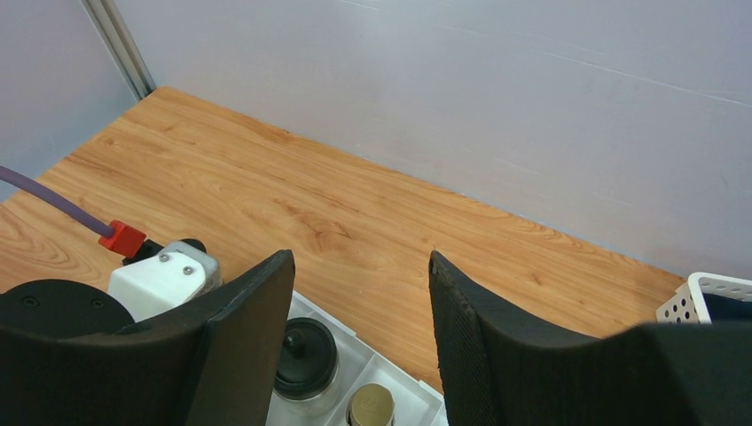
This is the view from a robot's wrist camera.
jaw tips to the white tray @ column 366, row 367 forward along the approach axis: 5.3 centimetres.
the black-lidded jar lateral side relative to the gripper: Left.
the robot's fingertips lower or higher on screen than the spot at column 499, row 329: Higher.
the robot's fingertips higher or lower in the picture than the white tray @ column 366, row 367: Higher.
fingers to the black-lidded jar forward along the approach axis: 0.8 centimetres.
